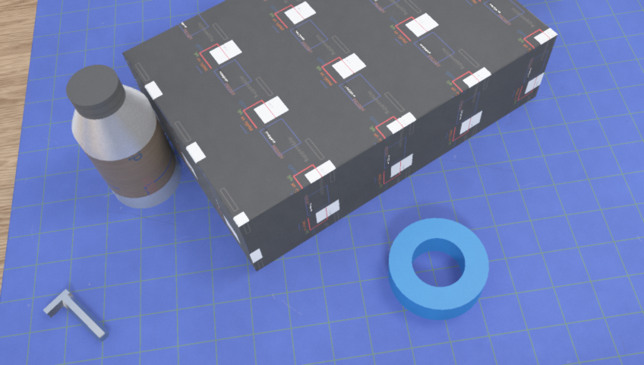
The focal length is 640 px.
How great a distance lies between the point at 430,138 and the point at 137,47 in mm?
203

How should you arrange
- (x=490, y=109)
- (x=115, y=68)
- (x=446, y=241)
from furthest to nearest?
(x=115, y=68) → (x=490, y=109) → (x=446, y=241)

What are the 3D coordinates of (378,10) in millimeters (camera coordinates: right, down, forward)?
(38, -116, 432)

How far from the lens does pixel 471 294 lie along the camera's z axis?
37.6cm

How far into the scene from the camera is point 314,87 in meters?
0.402

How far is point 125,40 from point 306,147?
23.0 centimetres

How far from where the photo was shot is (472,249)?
15.36 inches

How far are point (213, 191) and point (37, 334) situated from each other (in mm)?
146

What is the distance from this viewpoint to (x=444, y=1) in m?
0.432

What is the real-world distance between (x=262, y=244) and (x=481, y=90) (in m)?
0.168

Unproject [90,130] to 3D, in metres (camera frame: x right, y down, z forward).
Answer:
(-0.135, -0.030, 0.375)

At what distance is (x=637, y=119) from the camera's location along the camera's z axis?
17.79 inches

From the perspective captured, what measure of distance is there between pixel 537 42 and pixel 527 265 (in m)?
0.142

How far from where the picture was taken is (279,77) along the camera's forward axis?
16.06 inches

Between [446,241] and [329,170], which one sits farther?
[446,241]

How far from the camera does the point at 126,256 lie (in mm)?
425

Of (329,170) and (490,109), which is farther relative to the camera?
(490,109)

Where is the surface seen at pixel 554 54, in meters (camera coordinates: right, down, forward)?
(0.176, -0.097, 0.487)

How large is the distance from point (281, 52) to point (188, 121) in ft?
0.250

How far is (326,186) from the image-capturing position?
0.382 metres

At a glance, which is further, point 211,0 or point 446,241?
point 211,0

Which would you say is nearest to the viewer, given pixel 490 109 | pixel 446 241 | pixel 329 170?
pixel 329 170

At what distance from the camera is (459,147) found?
1.477ft
